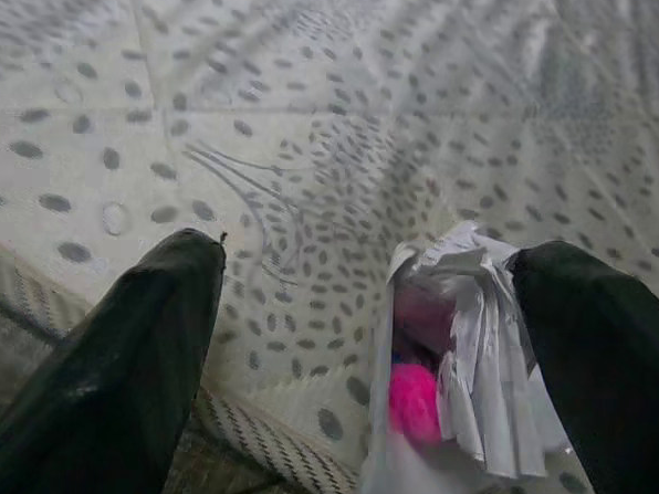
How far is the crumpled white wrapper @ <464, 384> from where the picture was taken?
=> 10.6 cm
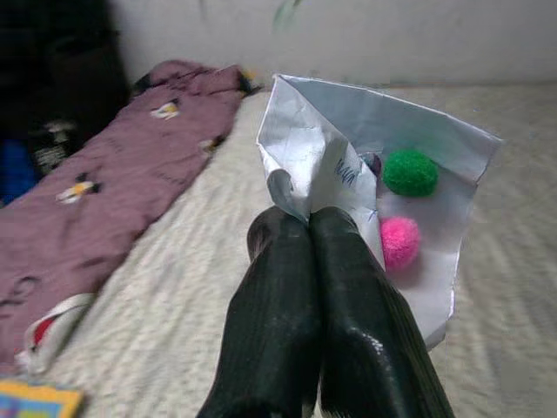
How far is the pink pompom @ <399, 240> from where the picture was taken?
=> 13.0 cm
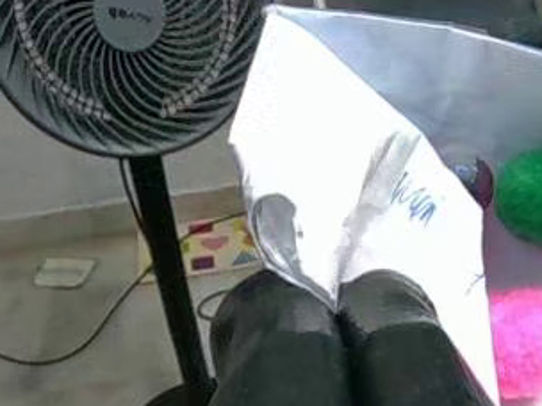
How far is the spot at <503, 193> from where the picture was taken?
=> 14.1 cm
